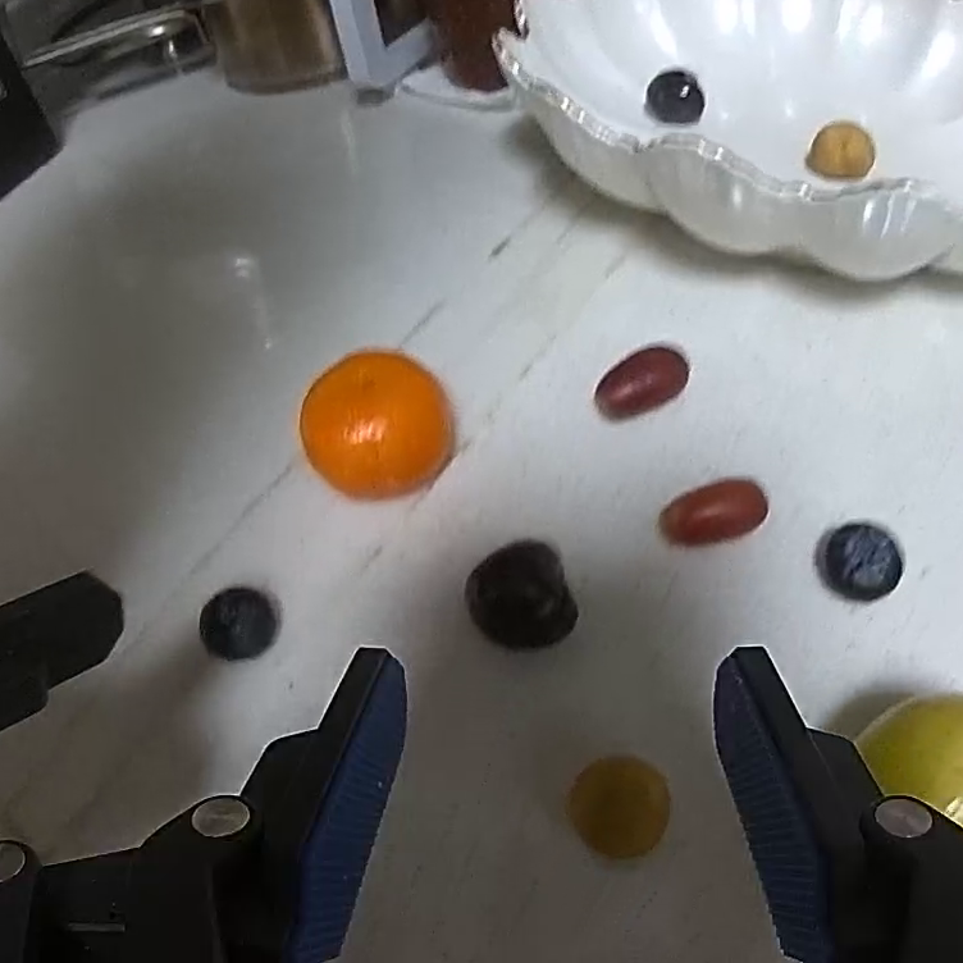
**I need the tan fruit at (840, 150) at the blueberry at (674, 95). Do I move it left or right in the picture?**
left

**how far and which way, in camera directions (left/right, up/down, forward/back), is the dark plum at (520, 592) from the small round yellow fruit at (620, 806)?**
0.9 inches to the left; 1.7 inches up; 1.2 inches forward

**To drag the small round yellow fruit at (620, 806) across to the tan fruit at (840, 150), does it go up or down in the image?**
up

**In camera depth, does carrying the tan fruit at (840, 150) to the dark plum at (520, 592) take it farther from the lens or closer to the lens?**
closer

